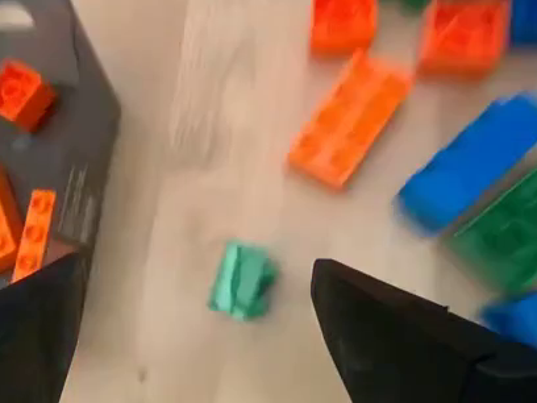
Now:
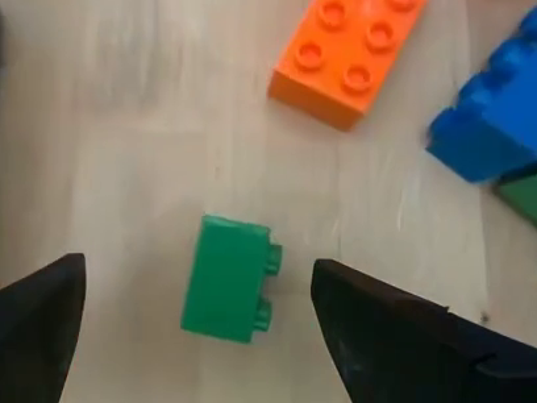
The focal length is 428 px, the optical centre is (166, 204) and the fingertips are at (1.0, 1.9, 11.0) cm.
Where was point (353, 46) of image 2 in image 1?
[338, 141]
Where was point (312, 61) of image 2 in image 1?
[309, 149]
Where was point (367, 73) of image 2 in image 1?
[346, 158]
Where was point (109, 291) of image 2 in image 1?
[170, 286]
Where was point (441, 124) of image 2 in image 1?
[402, 194]
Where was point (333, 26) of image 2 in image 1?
[325, 127]
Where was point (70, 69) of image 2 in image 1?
[159, 140]
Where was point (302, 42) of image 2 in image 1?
[303, 136]
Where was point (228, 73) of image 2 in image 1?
[262, 150]
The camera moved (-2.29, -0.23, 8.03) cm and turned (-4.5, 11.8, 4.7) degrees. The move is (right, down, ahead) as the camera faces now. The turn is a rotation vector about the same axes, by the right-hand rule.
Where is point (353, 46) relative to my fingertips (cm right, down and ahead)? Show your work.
Same point in image 1: (338, 141)
Lens distortion: small
With the camera's turn undone = (338, 141) rotated by (4.5, -11.8, -4.7) degrees = (237, 101)
Shift in x = 237 - 353 = -116 px
Pixels from centre = 237 - 166 = 71 px
Depth = (focal length * move right - pixels from centre * move ahead) / shift = (428 * (-2.29) - 71 * 8.03) / (-116) = (-980.12 - 570.13) / (-116) = -1550.25 / (-116) = 13.4 cm
Right of the camera = (x - centre x) * depth / focal length = (353 - 166) * 13.4 / 428 = 5.9 cm
Down from the camera = (y - centre y) * depth / focal length = (46 - 204) * 13.4 / 428 = -4.9 cm
Offset = (right, down, depth) - fingertips = (5.9, -4.9, 13.4) - (1.0, 1.9, 11.0) = (4.9, -6.8, 2.4) cm
Between the fingers? no
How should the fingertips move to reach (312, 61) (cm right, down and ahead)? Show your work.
Same point in image 1: (309, 149)
Lens distortion: small
With the camera's turn undone = (309, 149) rotated by (4.5, -11.8, -4.7) degrees = (211, 110)
Shift in x = 211 - 312 = -101 px
Pixels from centre = 211 - 166 = 45 px
Depth = (focal length * move right - pixels from centre * move ahead) / shift = (428 * (-2.29) - 45 * 8.03) / (-101) = (-980.12 - 361.35) / (-101) = -1341.47 / (-101) = 13.3 cm
Right of the camera = (x - centre x) * depth / focal length = (312 - 166) * 13.3 / 428 = 4.5 cm
Down from the camera = (y - centre y) * depth / focal length = (61 - 204) * 13.3 / 428 = -4.4 cm
Offset = (right, down, depth) - fingertips = (4.5, -4.4, 13.3) - (1.0, 1.9, 11.0) = (3.5, -6.3, 2.3) cm
Between the fingers? no
